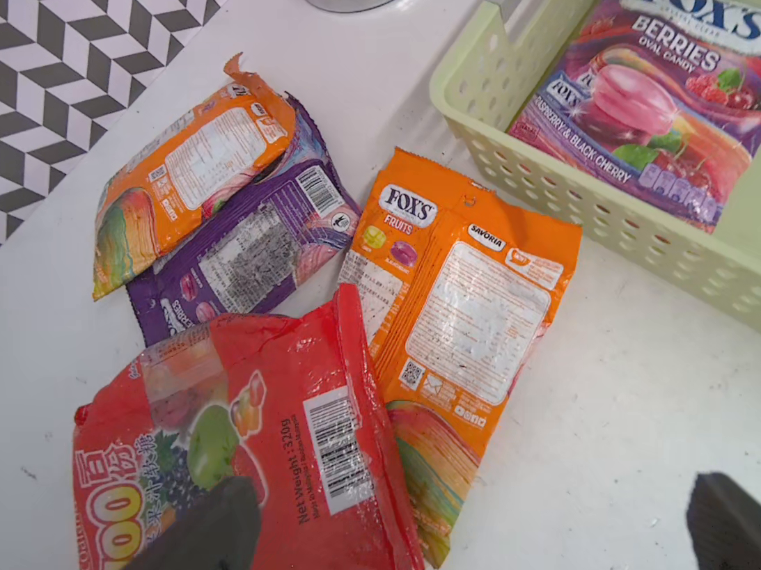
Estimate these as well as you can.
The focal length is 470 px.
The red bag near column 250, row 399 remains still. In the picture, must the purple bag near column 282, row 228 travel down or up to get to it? down
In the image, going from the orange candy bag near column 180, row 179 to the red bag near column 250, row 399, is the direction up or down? down
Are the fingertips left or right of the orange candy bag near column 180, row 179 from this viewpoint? right
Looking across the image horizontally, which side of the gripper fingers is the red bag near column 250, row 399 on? left
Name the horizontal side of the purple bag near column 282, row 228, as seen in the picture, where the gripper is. right
